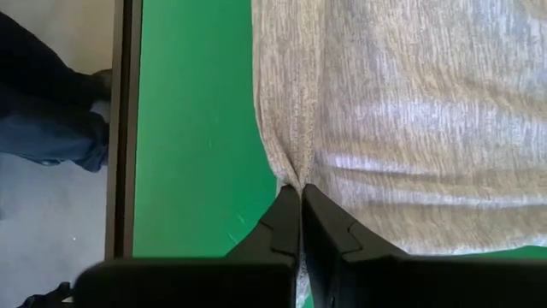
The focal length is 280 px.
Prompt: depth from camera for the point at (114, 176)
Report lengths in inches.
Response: Maybe 7.0 in.

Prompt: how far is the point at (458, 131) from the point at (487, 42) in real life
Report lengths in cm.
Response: It comes to 5.0 cm.

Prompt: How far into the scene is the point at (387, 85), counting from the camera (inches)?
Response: 5.9 in from the camera.

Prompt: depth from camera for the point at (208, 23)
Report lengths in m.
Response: It's about 0.172 m away.

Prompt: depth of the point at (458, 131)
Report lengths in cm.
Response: The point at (458, 131) sits about 14.8 cm away.

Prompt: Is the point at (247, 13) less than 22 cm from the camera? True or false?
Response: True.

